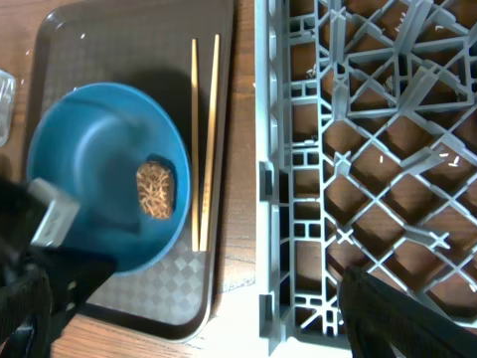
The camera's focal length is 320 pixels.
1. To line the gripper up with the bowl at (106, 130) along the image's horizontal axis, should it move left or right?
Left.
2. hand right of the brown food scrap? Reply YES or NO.
YES.
3. which way does the black tray at (108, 40) move in the image to get to the brown food scrap, up or down?
Down.
4. hand right of the black tray at (108, 40)? Reply YES or NO.
YES.
5. To land on the black tray at (108, 40), should the bowl at (106, 130) move up or down on screen?
Up.
